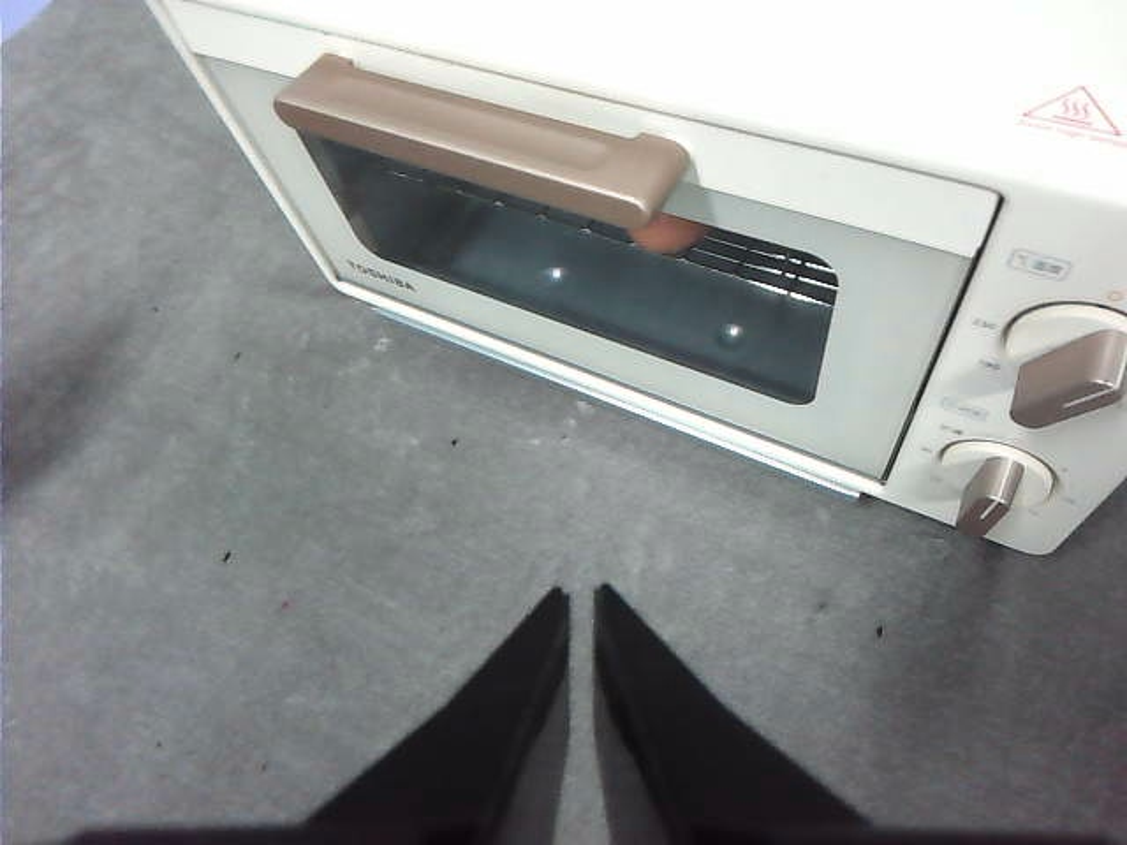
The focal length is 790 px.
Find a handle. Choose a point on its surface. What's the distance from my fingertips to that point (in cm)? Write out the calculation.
Where the fingertips would meet: pixel (583, 610), depth: about 12.3 cm
Handle: pixel (485, 145), depth: about 23.2 cm
Ahead = object depth - fingertip depth = 23.2 - 12.3 = 10.9 cm
Right of the fingertips: about -2.8 cm
Down from the fingertips: about -11.0 cm
Distance = sqrt(ahead^2 + right^2 + down^2) = sqrt(10.9^2 + (-2.8)^2 + (-11.0)^2) = 15.7 cm
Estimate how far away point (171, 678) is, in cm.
36.2
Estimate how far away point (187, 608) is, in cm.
37.8
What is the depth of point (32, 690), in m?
0.37
